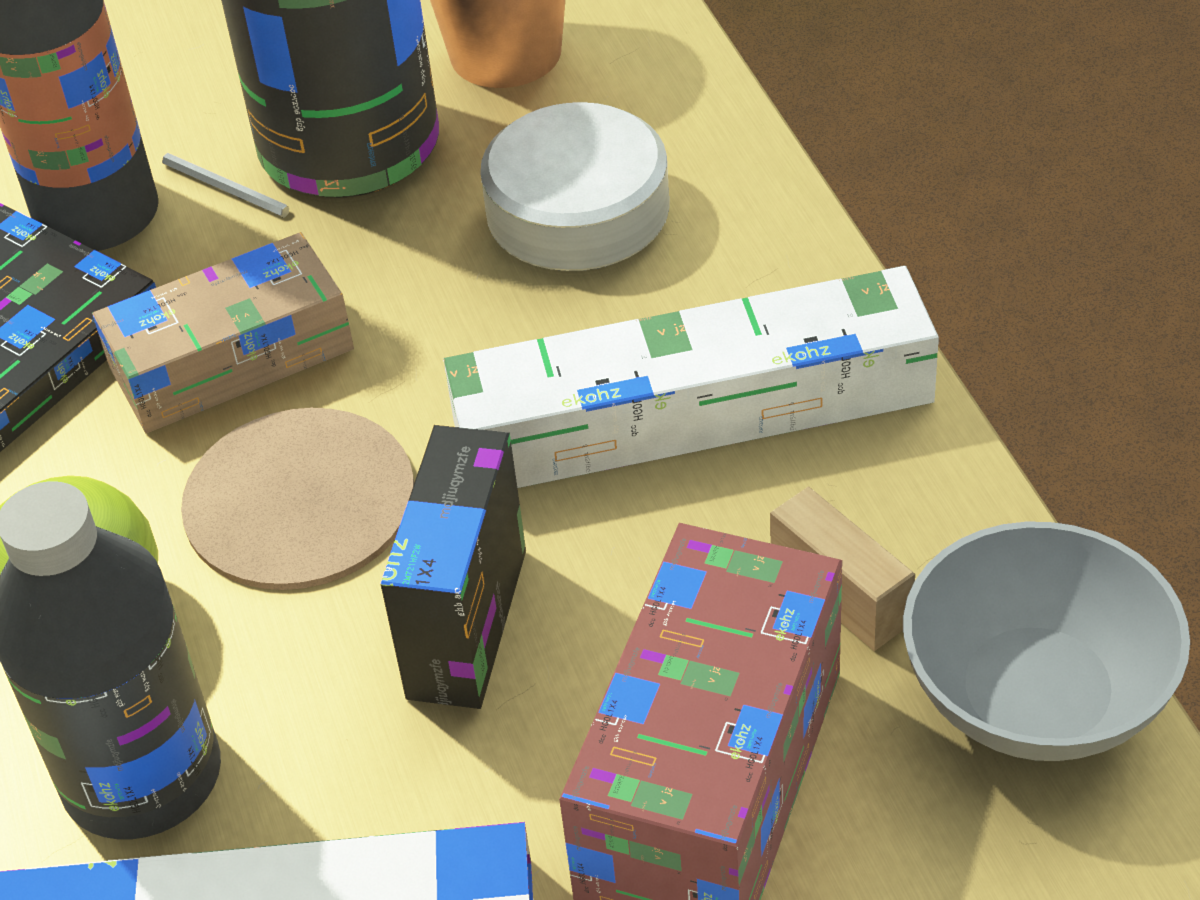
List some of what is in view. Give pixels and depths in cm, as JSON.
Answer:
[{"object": "bowl", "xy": [1045, 639], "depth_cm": 85.6}, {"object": "box", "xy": [224, 331], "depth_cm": 95.4}]

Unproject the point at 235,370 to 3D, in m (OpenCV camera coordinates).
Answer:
(-0.157, -0.034, 0.965)

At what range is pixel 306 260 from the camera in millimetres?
981

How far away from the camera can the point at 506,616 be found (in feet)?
2.895

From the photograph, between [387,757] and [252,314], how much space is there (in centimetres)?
22.0

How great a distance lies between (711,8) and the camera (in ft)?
8.439

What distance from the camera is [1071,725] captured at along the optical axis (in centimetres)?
82.8

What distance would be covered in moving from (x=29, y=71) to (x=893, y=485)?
0.411 metres

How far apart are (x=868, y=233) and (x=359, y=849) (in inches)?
62.90

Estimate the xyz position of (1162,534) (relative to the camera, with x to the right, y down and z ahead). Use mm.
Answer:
(504, 76, 2009)

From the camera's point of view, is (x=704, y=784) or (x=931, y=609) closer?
(x=704, y=784)

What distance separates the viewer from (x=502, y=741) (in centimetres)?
84.5

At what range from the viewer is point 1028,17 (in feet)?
8.277

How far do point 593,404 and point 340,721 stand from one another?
0.163 meters

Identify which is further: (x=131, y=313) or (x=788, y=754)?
(x=131, y=313)

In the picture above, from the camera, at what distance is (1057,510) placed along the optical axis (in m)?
2.036

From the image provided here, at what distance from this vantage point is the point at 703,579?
2.629ft

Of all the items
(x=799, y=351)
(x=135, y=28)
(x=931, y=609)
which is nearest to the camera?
(x=931, y=609)
